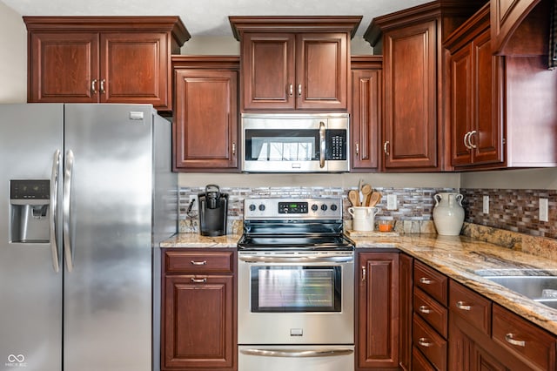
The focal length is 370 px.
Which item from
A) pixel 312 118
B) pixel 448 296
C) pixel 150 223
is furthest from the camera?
pixel 312 118

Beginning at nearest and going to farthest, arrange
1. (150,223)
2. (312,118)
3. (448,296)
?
(448,296) → (150,223) → (312,118)

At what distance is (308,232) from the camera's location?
286 centimetres

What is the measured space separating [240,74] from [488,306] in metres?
2.04

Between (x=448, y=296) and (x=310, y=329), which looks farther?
(x=310, y=329)

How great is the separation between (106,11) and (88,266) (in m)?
1.67

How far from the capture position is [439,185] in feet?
9.67

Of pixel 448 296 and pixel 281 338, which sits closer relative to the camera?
pixel 448 296

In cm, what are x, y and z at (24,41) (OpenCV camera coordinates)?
(-175, -99, 255)

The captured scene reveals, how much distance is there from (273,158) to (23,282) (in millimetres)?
1706

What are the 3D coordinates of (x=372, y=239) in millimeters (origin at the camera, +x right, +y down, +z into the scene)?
(622, 361, 2461)

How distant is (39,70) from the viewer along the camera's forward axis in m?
2.56

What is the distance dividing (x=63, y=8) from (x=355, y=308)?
273 cm

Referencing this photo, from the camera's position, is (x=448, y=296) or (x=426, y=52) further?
(x=426, y=52)

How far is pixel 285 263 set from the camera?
2.35 metres

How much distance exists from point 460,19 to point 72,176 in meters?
2.60

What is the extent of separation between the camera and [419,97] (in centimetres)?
247

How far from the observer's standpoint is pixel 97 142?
86.4 inches

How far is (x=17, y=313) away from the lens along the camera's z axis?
2.17 meters

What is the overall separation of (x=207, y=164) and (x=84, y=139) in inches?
32.1

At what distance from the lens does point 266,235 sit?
2.82 metres

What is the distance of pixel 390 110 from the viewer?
2598 millimetres

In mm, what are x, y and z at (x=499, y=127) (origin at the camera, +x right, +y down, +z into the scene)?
(1079, -282, 1805)
